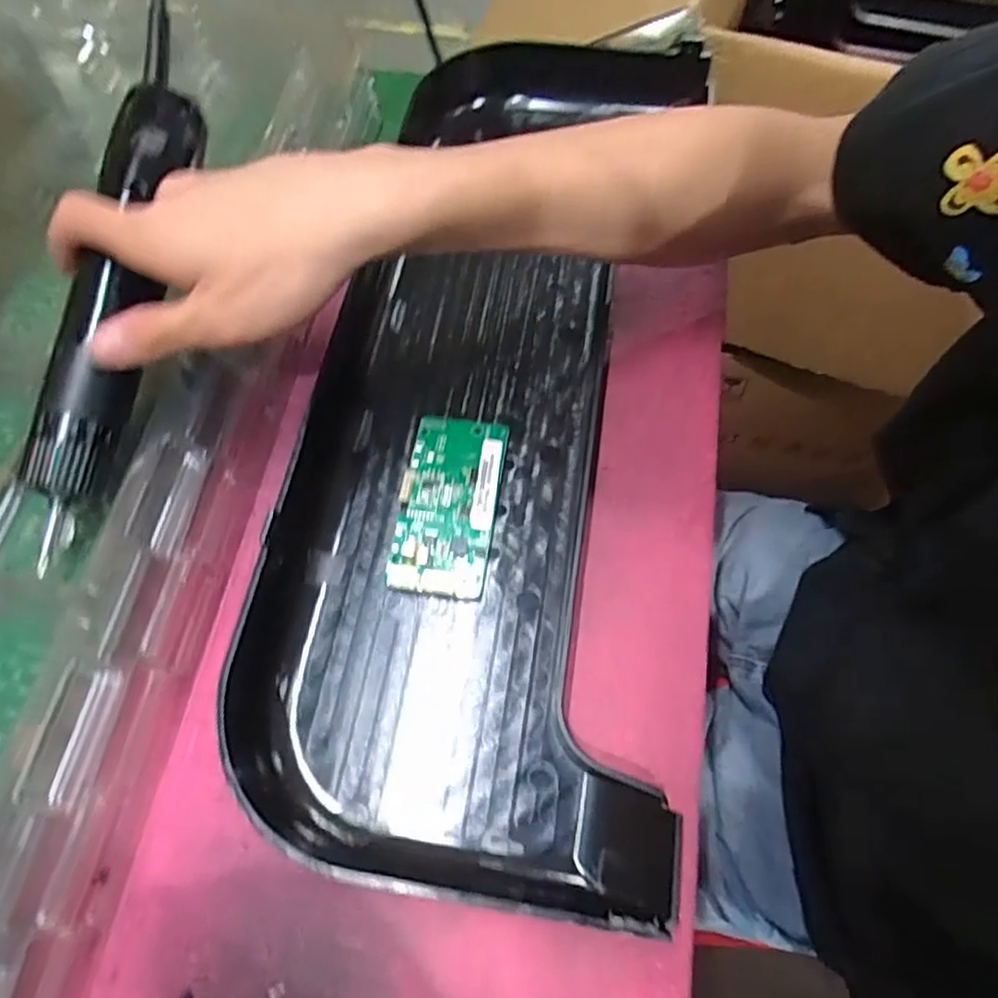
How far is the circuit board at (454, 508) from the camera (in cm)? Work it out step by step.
Opposite edges: (461, 418), (432, 596)
True size parallel to the image plane ≈ 9.1 cm
Apparent size = √((461 − 432)² + (596 − 418)²) = 180 px
Focal length ≈ 690 px
Distance = focal length × true size ÷ apparent size = 690 × 9.1 ÷ 180 = 34.9 cm
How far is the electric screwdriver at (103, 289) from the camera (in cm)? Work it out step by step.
Opposite edges: (171, 91), (38, 571)
True size parallel to the image plane ≈ 22.1 cm
Apparent size = √((171 − 38)² + (571 − 91)²) = 498 px
Distance = focal length × true size ÷ apparent size = 690 × 22.1 ÷ 498 = 30.6 cm
